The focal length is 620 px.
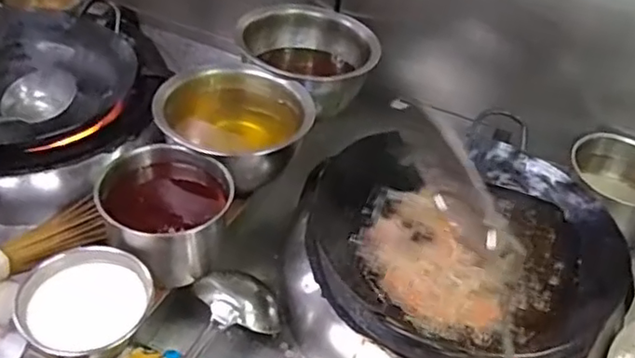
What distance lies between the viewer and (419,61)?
1.464m

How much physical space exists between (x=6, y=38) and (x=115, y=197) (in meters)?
0.507

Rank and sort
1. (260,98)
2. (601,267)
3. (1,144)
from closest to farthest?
1. (601,267)
2. (1,144)
3. (260,98)

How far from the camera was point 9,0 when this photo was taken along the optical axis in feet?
4.759

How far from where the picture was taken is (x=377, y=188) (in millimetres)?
1001

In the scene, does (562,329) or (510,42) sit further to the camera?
(510,42)

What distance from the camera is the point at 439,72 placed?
1.485 m

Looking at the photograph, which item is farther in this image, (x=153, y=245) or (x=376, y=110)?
(x=376, y=110)

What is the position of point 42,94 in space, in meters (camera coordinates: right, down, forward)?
(-0.524, -0.160, 1.184)

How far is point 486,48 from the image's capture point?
147.4 cm

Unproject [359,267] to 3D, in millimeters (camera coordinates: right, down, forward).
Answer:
(60, 125, 875)

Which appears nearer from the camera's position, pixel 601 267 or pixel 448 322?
pixel 448 322

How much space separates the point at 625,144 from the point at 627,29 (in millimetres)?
403

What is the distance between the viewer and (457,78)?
59.07 inches

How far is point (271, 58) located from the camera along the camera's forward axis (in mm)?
1339

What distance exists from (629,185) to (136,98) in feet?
3.157

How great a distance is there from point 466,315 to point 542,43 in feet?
2.873

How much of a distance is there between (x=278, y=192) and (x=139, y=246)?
35.8 cm

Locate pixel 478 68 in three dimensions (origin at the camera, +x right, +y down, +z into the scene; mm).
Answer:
(386, -265, 1494)

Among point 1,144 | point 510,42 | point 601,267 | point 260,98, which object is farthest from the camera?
point 510,42

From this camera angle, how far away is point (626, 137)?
47.84 inches

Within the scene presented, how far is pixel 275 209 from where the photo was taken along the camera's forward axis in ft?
3.841

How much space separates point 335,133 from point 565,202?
21.72 inches
